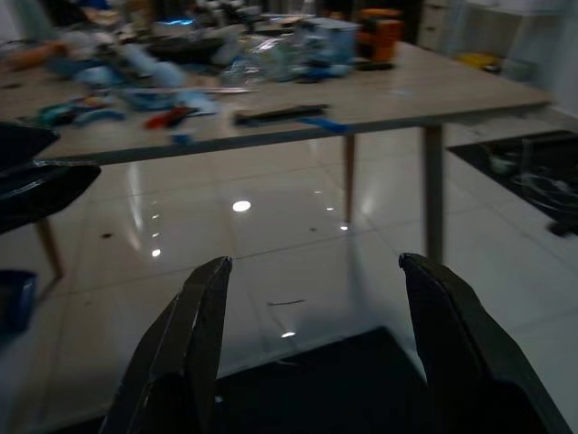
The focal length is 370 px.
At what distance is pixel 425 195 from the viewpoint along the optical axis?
77.9 cm

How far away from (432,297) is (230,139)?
1.464 ft

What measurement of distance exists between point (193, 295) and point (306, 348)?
0.980m

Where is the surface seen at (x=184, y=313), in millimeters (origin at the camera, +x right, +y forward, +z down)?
(-23, 81, 21)

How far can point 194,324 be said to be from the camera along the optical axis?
7.8 cm

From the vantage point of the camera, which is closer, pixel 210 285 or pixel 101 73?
pixel 210 285

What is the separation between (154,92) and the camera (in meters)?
0.592

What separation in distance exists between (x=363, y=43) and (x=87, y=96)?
575mm

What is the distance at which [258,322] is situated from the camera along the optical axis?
3.544ft

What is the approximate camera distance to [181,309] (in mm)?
82

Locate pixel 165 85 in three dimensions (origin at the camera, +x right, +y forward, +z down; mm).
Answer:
(-214, 640, -227)

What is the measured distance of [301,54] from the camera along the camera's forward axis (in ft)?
2.445

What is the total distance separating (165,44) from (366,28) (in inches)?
17.21

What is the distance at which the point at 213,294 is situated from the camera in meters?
0.092

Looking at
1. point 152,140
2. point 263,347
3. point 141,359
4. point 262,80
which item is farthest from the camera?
point 263,347

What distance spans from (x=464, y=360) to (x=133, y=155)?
484 mm

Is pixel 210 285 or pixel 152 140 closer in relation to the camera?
pixel 210 285

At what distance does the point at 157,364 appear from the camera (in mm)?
68

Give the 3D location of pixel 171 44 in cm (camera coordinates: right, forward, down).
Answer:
(-24.6, 77.2, -36.1)

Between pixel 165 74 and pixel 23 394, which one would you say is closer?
pixel 165 74

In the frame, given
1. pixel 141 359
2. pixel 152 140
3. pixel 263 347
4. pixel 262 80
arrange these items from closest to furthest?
1. pixel 141 359
2. pixel 152 140
3. pixel 262 80
4. pixel 263 347

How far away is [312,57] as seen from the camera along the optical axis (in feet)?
2.469

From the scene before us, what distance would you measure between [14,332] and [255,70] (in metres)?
0.990
